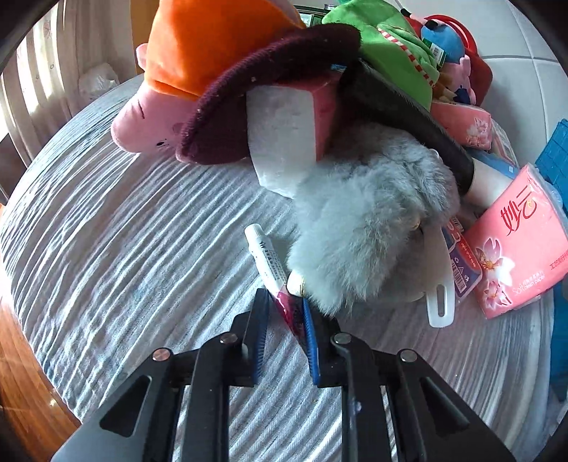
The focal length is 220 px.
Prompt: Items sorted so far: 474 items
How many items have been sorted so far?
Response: 474 items

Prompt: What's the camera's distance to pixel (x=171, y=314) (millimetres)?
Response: 108 millimeters

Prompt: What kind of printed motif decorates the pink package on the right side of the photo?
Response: Flowers

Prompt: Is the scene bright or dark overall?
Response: Bright

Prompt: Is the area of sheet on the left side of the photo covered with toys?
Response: No, it's mostly bare.

